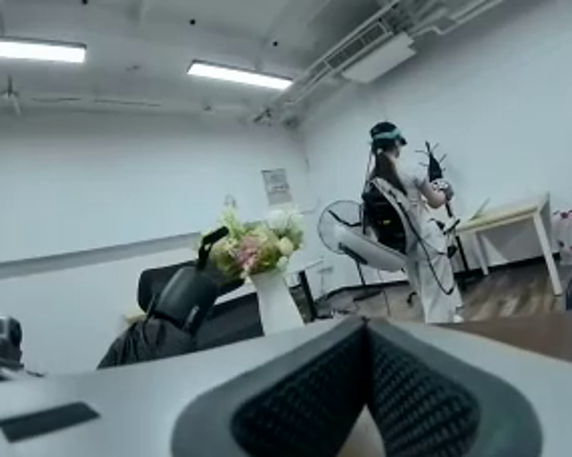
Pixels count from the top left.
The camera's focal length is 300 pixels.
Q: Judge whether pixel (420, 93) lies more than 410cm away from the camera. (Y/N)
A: N
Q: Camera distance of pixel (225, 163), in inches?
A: Roughly 163.2in
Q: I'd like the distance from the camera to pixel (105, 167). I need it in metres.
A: Roughly 3.313m
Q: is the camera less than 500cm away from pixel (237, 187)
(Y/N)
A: Y
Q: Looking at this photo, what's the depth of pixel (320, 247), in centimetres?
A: Roughly 474.5cm
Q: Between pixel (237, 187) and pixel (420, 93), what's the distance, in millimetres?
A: Roughly 2681mm
